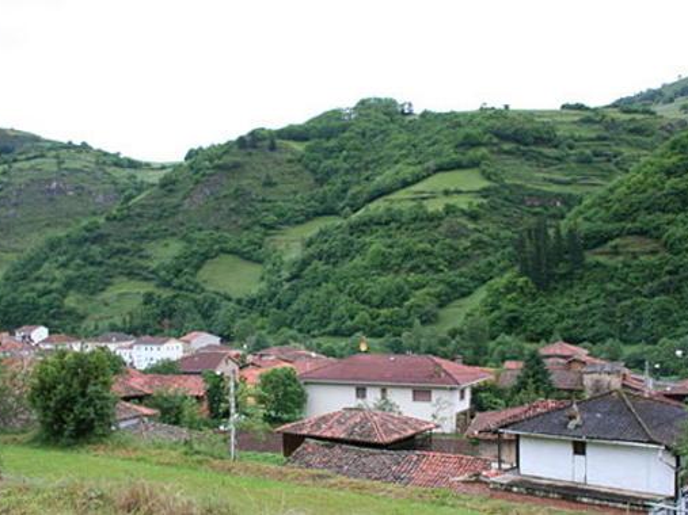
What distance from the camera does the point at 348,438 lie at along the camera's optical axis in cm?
2318

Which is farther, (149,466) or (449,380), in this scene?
(449,380)

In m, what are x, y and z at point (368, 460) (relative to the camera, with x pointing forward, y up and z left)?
(20.39, -5.14, -0.62)

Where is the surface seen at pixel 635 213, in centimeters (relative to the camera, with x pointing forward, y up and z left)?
(6975, 379, -2510)

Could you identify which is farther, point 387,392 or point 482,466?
point 387,392

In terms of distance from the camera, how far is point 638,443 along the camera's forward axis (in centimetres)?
1659

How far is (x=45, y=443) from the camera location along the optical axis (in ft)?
66.3

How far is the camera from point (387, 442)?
22794mm

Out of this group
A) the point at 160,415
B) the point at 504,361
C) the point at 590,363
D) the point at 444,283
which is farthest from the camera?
the point at 444,283

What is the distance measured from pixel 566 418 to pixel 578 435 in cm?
97

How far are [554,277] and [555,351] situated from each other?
15718 millimetres

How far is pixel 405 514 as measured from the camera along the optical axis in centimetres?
1401

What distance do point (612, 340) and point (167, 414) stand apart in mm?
36000

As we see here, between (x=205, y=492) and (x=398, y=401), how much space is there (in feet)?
87.9

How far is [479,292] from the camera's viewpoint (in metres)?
76.1

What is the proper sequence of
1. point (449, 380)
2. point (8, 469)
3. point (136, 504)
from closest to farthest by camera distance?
point (136, 504) → point (8, 469) → point (449, 380)

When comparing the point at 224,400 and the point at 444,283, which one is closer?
the point at 224,400

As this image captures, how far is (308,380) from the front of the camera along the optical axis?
4144 centimetres

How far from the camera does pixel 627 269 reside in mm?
64323

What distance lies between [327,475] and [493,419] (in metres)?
17.0

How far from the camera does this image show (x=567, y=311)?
65.2 m

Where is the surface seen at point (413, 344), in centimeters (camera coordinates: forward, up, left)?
(6368, -691, -546)

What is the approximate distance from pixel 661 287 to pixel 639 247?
5.78 m
